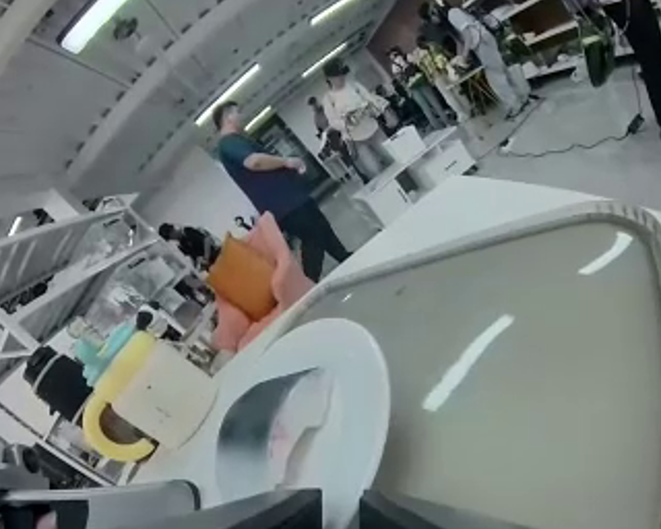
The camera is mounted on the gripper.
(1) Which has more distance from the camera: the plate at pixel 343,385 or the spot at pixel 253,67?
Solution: The spot at pixel 253,67
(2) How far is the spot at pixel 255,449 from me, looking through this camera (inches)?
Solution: ~5 inches
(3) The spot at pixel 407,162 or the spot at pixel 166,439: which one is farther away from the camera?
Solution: The spot at pixel 407,162
